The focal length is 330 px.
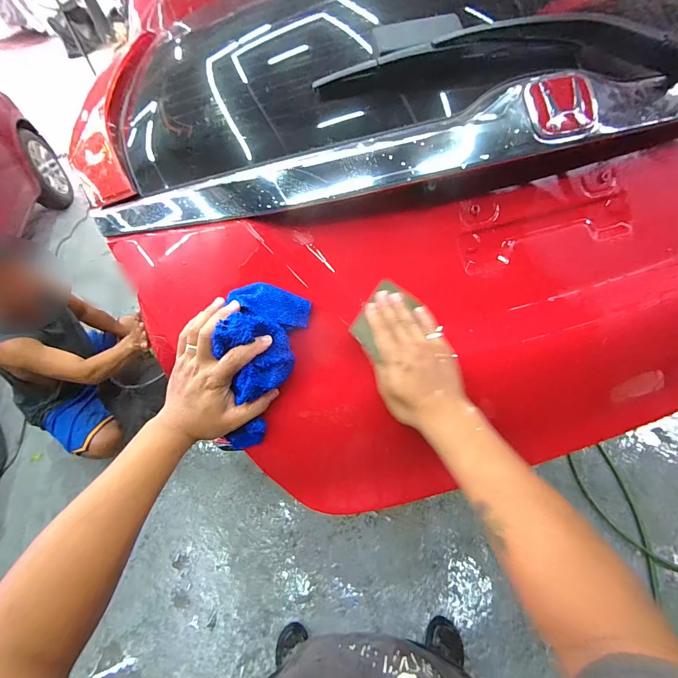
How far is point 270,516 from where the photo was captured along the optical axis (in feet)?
4.55

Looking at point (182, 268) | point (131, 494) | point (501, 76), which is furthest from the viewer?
point (182, 268)

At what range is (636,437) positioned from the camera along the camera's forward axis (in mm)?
1504

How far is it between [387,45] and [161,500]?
166.1cm

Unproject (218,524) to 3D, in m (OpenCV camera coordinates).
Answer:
(-0.504, 0.772, 1.377)

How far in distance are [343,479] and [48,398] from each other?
1.50 metres

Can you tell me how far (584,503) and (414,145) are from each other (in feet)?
5.03

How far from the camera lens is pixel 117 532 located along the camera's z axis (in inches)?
13.35

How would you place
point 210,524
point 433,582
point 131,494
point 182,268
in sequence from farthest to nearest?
1. point 210,524
2. point 433,582
3. point 182,268
4. point 131,494

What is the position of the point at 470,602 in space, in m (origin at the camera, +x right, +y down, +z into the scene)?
(0.464, 0.938, 1.185)

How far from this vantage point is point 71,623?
0.30 m

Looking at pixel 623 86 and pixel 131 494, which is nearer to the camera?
pixel 131 494

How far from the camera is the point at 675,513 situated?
1324mm

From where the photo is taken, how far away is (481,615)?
1163mm

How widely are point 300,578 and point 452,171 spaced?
4.697 feet

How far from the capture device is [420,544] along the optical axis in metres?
1.28

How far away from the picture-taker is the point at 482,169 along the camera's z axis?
0.44m

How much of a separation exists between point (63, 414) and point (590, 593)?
1.71 meters

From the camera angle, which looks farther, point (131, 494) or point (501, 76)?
point (501, 76)

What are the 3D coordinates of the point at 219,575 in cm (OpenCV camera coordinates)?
(-46.3, 91.6, 127.7)

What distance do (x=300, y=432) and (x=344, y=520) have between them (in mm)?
1093

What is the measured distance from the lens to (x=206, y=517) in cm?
139.1

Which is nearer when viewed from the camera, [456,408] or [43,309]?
[456,408]
